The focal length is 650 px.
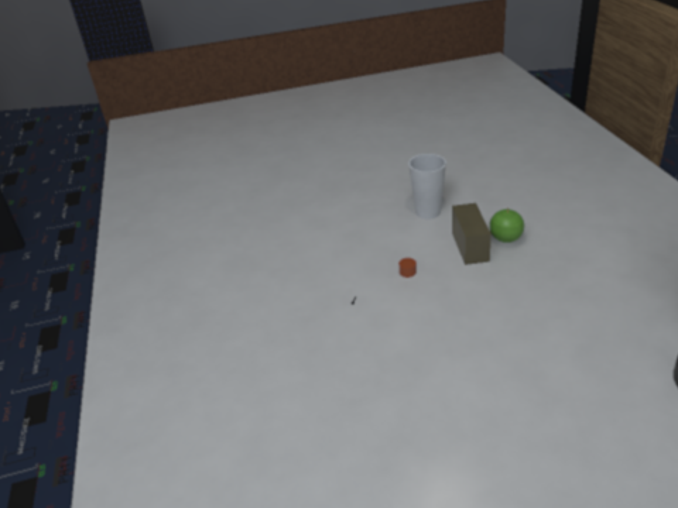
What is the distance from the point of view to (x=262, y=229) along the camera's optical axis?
1300 millimetres

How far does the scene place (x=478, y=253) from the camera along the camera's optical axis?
113.6 cm

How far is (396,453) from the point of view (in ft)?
2.808

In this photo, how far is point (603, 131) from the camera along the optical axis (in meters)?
1.494

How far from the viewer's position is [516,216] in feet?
3.800

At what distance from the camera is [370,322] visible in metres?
1.057

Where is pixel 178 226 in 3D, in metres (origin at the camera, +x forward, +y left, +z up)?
(1.337, 0.327, 0.057)

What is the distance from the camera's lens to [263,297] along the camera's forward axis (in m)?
1.134

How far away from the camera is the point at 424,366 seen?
971 millimetres

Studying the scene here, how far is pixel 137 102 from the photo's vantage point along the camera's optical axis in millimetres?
1782

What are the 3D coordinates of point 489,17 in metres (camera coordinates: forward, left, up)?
(1.881, -0.449, 0.707)
